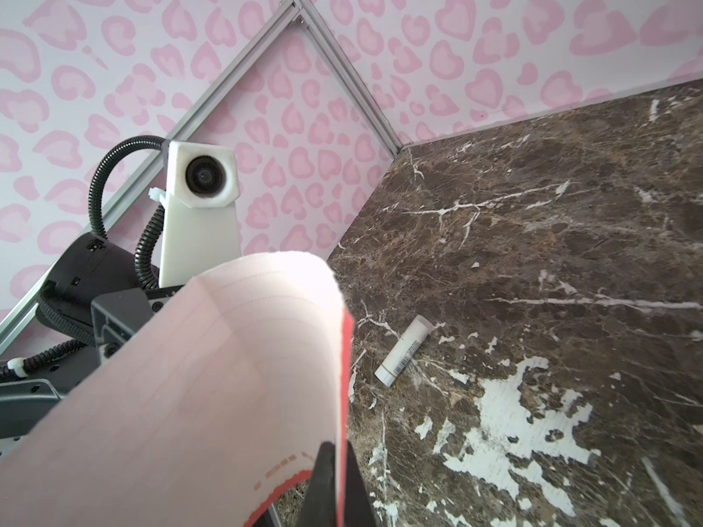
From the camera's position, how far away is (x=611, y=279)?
311 mm

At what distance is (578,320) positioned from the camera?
308mm

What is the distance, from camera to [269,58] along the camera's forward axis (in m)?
0.654

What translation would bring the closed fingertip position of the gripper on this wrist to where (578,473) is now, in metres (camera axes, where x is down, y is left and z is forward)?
(0.106, -0.187, 0.152)

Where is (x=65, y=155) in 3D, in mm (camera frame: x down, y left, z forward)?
(-180, 508, 494)

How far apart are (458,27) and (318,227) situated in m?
0.475

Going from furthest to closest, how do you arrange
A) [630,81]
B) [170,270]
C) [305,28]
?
[305,28] > [630,81] > [170,270]

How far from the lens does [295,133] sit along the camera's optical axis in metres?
0.711

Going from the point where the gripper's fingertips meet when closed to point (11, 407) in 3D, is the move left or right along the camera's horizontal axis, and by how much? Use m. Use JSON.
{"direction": "left", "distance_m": 0.266}

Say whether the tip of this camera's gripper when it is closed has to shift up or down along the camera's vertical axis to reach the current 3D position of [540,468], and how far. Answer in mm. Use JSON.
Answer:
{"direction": "down", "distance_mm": 113}

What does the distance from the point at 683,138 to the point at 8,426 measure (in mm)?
706

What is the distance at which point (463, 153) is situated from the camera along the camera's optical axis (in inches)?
23.62

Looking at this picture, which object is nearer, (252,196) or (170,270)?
(170,270)

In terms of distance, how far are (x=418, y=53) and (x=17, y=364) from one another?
0.730 m

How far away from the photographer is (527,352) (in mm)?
321

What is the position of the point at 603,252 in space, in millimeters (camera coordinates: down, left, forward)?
(-11, -266, 331)

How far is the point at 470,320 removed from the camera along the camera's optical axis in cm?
38.3

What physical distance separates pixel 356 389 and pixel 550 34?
0.568 metres

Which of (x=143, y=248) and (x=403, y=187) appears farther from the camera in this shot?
(x=403, y=187)

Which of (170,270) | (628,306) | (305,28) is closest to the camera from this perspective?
(170,270)

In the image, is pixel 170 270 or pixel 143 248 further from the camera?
pixel 143 248

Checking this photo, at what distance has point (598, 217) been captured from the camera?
0.357m

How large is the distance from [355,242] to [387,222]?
8.5 cm

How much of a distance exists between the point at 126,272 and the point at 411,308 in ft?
1.183

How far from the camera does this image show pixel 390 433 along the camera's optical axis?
36.2 centimetres

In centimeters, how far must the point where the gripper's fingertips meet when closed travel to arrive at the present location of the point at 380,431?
31.6

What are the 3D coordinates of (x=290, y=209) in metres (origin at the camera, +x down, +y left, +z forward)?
(-0.127, 0.154, 0.733)
